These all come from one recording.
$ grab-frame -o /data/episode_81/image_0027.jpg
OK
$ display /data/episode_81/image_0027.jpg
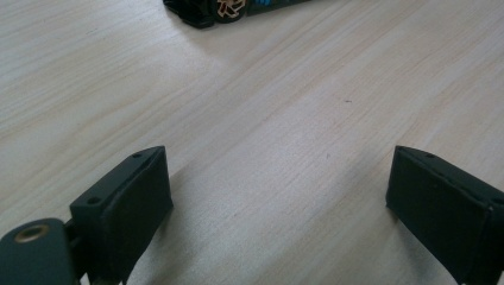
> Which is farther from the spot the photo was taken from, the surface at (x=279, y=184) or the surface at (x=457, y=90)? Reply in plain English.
The surface at (x=457, y=90), by depth.
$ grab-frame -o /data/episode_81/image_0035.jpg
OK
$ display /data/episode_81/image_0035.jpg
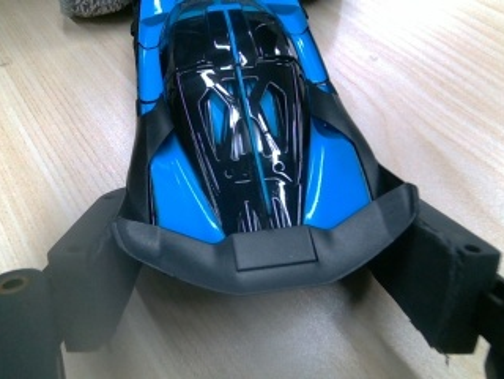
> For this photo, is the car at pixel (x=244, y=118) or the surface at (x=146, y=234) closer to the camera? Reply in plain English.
The surface at (x=146, y=234) is nearer.
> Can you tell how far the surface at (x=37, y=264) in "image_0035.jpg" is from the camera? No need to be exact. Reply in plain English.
About 10cm.
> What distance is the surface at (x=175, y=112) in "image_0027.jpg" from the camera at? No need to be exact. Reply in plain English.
The camera is 12cm from the surface at (x=175, y=112) in "image_0027.jpg".
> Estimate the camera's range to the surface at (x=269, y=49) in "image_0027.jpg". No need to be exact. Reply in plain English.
Around 14cm.
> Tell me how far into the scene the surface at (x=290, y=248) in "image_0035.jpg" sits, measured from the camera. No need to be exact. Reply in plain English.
It's about 7cm away.
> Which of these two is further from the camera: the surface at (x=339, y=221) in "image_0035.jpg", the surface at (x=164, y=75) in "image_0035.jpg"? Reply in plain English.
The surface at (x=164, y=75) in "image_0035.jpg" sits farther back.
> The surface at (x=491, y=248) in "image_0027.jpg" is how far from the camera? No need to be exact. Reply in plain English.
The surface at (x=491, y=248) in "image_0027.jpg" sits about 6cm away.
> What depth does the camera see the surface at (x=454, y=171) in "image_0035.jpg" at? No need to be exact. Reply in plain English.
Approximately 13cm.
